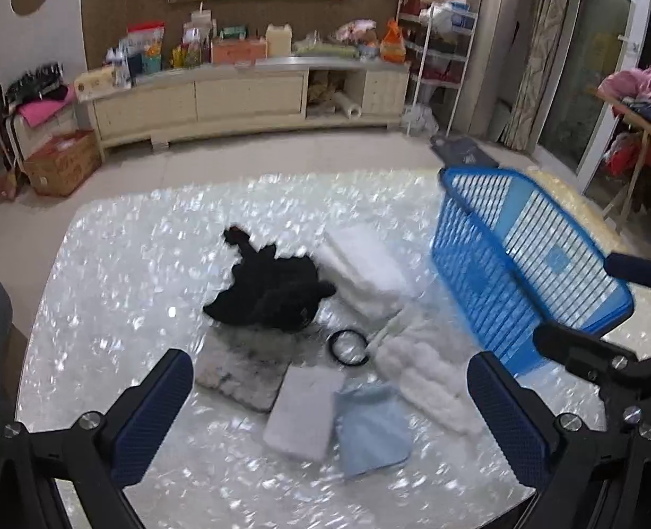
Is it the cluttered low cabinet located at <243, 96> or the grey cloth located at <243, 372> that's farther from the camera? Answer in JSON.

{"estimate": "cluttered low cabinet"}

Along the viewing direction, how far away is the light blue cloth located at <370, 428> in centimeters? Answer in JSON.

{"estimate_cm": 29}

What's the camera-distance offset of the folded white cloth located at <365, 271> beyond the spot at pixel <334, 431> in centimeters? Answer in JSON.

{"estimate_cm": 9}

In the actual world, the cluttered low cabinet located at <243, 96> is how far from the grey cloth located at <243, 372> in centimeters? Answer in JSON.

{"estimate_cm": 148}

